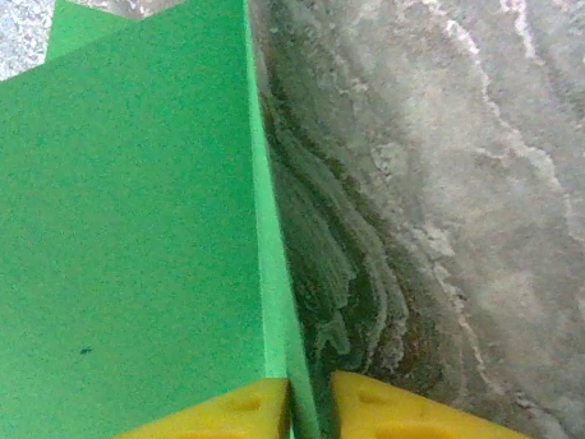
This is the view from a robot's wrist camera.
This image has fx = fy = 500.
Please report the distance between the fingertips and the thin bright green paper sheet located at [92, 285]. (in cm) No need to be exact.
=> 6 cm
